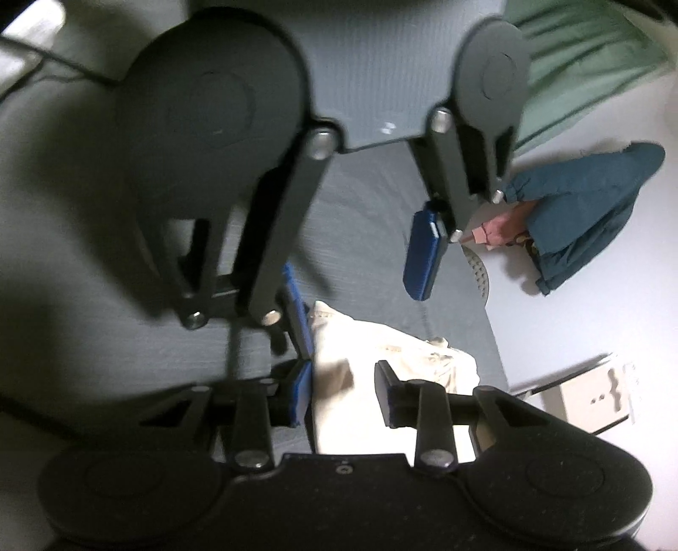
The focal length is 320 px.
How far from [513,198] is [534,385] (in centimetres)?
93.6

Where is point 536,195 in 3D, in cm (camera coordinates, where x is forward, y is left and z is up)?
(100.1, -73.2, 37.5)

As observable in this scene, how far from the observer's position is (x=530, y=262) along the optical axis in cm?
142.9

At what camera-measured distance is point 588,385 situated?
3.658ft

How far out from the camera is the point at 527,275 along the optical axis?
143.7 cm

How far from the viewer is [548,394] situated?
124.7 cm

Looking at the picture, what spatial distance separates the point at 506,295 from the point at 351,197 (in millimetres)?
1512

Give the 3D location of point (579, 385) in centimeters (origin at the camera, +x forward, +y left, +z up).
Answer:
(114.0, -111.3, -44.0)

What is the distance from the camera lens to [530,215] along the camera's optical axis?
3.581 ft

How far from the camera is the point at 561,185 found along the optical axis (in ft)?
3.086

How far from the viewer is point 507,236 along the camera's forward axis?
127.7 centimetres

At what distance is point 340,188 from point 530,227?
3.787 feet

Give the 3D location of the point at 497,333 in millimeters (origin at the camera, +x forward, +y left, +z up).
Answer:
(1508, -803, -215)

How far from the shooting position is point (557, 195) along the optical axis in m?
0.980

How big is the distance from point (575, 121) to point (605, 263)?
0.716 m

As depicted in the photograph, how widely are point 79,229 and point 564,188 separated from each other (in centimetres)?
132.8

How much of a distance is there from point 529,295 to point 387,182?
1.415 meters

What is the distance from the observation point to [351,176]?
26.4 centimetres
